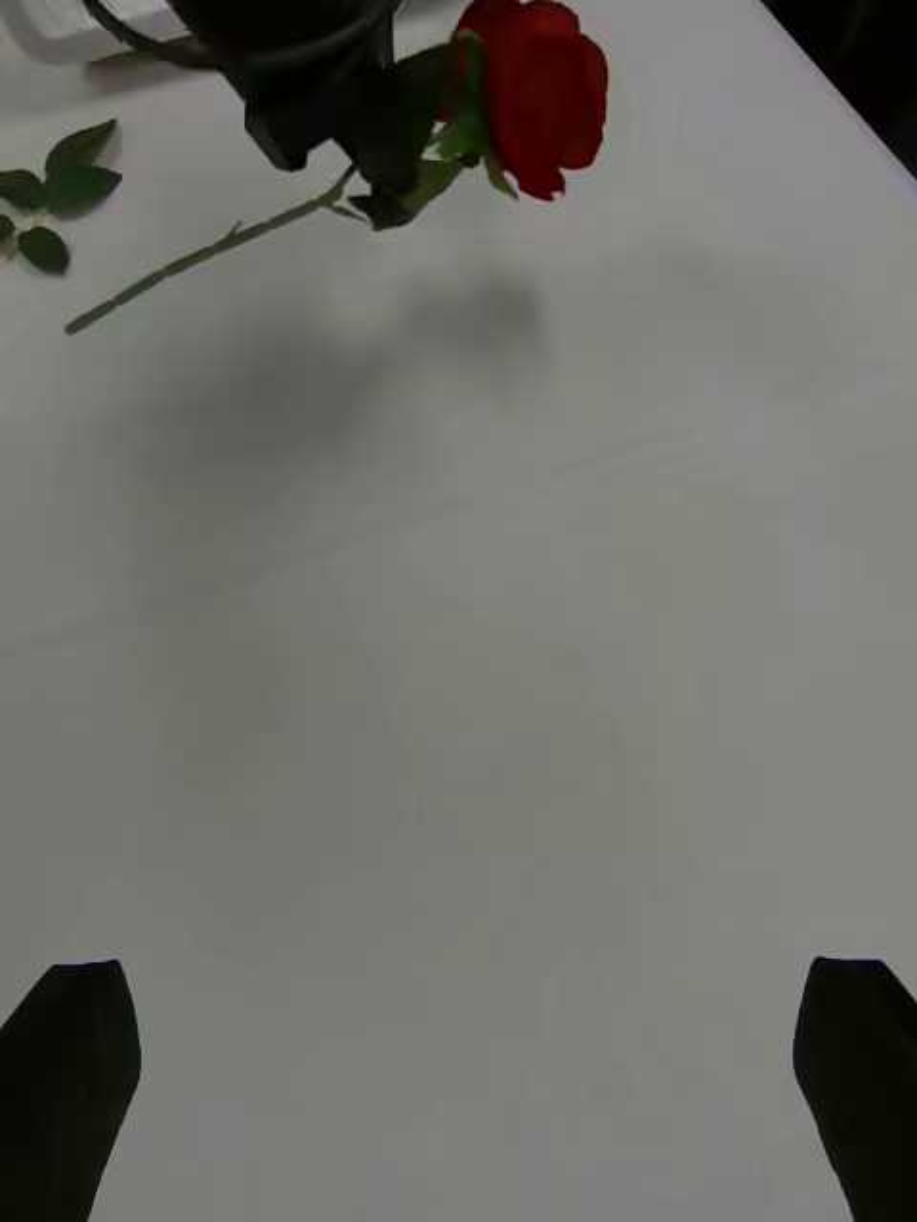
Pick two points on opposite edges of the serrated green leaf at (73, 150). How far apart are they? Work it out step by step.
Real size ≈ 4.8 cm
Edges: (46, 161), (109, 138)
Size in the image = √((109 - 46)² + (161 - 138)²) = 67 px
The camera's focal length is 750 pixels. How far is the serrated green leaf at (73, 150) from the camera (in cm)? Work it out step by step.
Distance = focal length × real size / size in the image = 750 × 4.8 / 67 = 53.7 cm
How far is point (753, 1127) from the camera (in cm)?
29.5
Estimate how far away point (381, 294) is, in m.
0.478
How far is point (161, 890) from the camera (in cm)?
34.5
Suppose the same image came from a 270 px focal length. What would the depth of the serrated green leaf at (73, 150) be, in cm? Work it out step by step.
Distance = focal length × real size / size in the image = 270 × 4.8 / 67 = 19.3 cm
